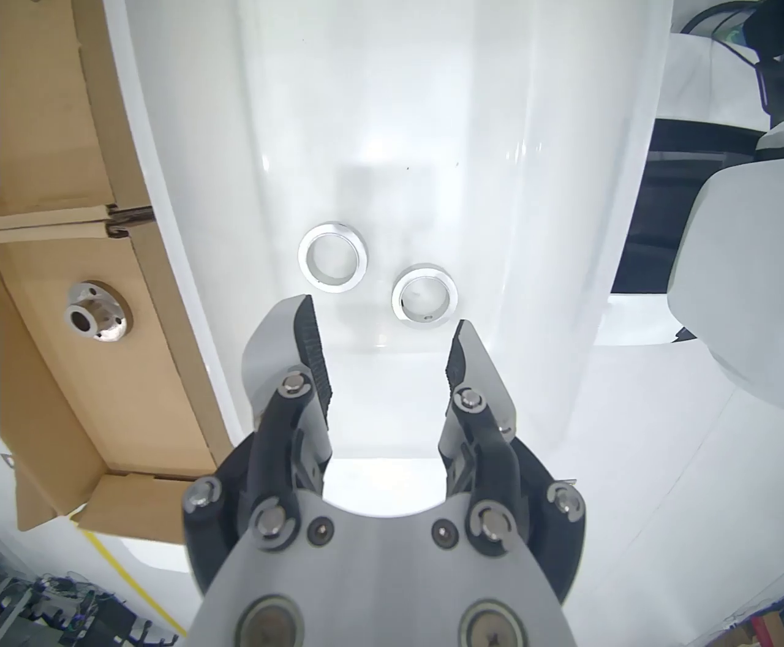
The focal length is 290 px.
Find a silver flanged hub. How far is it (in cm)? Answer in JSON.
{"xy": [97, 312], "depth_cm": 22.7}
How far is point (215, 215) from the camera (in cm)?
20.6
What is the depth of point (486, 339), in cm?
24.4
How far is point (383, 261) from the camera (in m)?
0.218
